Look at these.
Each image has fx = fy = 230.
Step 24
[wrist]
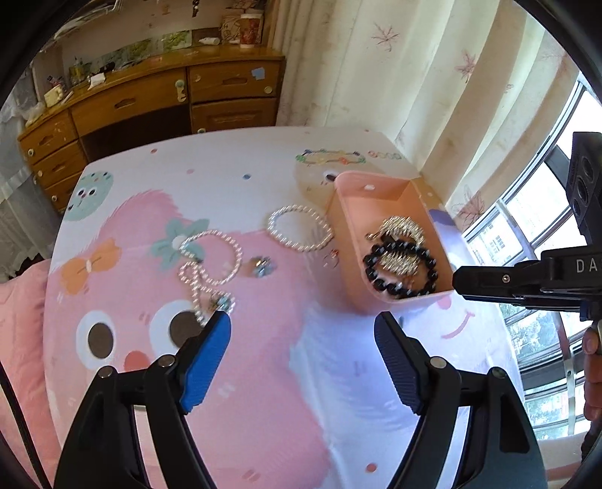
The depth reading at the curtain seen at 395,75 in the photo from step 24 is 34.5 cm.
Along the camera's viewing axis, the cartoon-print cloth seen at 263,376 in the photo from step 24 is 19.0 cm out.
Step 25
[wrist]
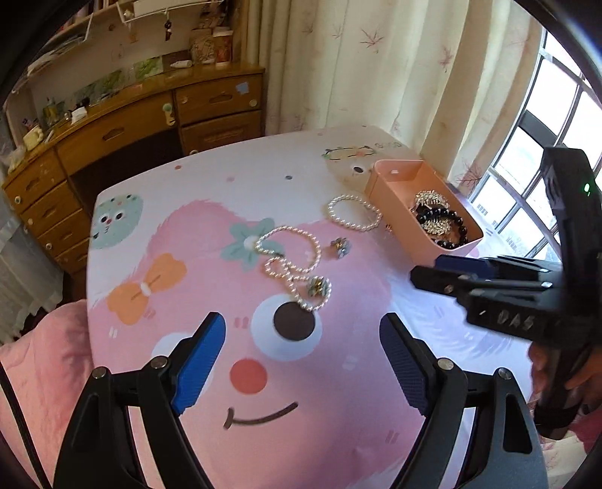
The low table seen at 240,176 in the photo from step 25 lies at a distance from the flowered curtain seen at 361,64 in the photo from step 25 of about 38.7 cm.
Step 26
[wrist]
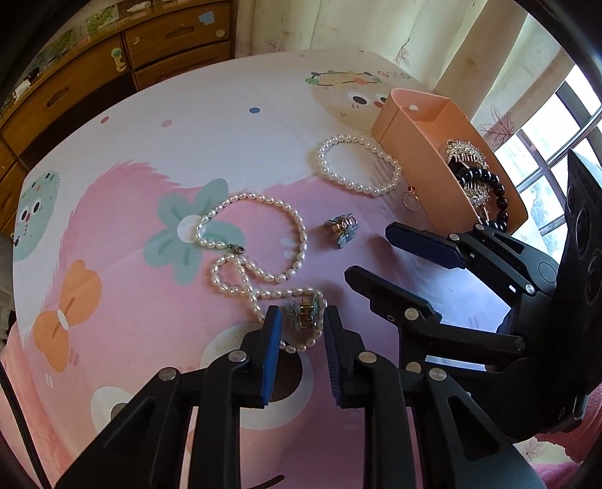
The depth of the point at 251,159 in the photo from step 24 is 33.8 cm.
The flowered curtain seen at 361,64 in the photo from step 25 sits 37.5 cm from the camera.
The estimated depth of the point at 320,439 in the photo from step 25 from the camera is 15.5 cm.
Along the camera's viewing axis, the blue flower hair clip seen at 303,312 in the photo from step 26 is 13.1 cm out.
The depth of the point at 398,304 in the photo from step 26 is 10.8 cm.
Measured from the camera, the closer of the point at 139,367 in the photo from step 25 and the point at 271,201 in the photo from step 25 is the point at 139,367 in the photo from step 25.
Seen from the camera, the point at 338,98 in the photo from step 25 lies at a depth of 45.4 cm.
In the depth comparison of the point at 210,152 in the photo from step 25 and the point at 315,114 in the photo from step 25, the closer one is the point at 210,152 in the photo from step 25.
